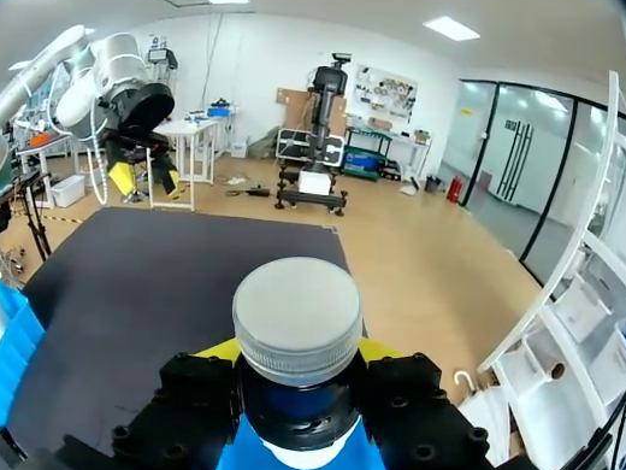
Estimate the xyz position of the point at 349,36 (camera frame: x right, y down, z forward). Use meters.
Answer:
(0.581, -3.166, 3.118)

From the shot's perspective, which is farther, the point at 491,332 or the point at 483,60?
the point at 483,60

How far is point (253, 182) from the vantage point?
2.893 metres

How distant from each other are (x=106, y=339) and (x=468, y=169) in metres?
4.680

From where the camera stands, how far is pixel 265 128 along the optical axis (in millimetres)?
3808

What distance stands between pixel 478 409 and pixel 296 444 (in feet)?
4.212

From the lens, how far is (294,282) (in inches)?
2.84

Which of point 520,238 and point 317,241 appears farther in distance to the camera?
point 520,238

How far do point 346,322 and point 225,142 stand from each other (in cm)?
404.7

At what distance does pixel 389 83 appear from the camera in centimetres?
360.1

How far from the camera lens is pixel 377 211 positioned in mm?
2810

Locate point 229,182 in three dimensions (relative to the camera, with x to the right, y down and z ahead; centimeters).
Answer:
(-96.4, -61.2, 280.0)

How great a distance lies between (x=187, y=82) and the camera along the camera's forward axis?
3198mm

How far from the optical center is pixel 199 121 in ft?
7.007

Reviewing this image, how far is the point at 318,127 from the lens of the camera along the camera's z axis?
224.9 centimetres

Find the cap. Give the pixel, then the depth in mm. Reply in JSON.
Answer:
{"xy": [296, 319], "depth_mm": 62}

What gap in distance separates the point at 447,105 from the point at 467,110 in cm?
41.2

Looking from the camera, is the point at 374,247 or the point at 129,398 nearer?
the point at 129,398
